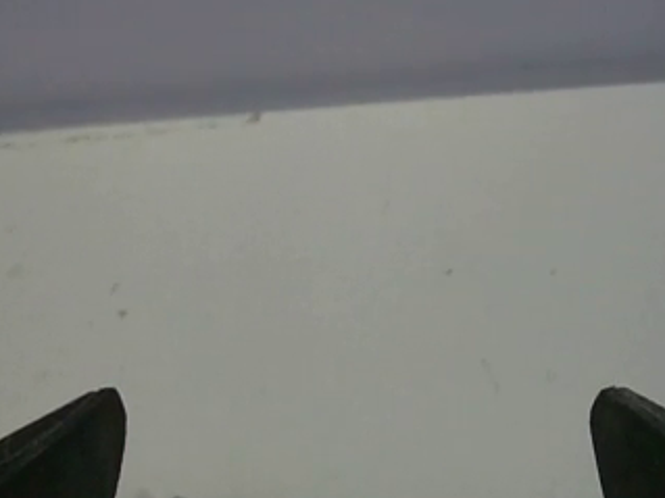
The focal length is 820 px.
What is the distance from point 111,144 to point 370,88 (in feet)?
0.771

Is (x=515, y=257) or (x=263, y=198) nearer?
(x=515, y=257)

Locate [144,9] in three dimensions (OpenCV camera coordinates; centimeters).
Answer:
(-15.3, -19.6, 68.1)

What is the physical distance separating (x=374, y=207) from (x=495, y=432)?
21.2 centimetres

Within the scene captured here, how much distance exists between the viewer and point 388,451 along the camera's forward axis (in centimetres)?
52.8

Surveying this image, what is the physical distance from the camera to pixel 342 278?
2.024 ft

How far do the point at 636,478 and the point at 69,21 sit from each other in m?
0.664

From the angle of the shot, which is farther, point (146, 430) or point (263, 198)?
point (263, 198)

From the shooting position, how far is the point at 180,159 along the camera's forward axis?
715 millimetres

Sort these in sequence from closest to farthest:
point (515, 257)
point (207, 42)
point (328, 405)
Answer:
point (328, 405) → point (515, 257) → point (207, 42)

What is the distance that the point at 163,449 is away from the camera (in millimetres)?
551

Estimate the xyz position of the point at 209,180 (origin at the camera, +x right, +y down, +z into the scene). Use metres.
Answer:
(-0.103, -0.057, 0.696)

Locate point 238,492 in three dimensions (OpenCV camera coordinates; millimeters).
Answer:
(-60, 157, 524)

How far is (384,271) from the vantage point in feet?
2.021

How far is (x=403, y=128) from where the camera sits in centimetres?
70.4

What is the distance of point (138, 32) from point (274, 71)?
118 millimetres

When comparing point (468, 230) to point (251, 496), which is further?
point (468, 230)

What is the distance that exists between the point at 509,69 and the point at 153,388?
40.5 cm

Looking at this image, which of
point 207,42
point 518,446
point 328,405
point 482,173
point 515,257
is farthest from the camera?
point 207,42

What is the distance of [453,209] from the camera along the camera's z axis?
2.112 feet

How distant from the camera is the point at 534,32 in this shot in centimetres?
68.8

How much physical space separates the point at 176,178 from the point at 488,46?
0.289 meters

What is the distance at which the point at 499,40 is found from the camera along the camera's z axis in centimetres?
69.5
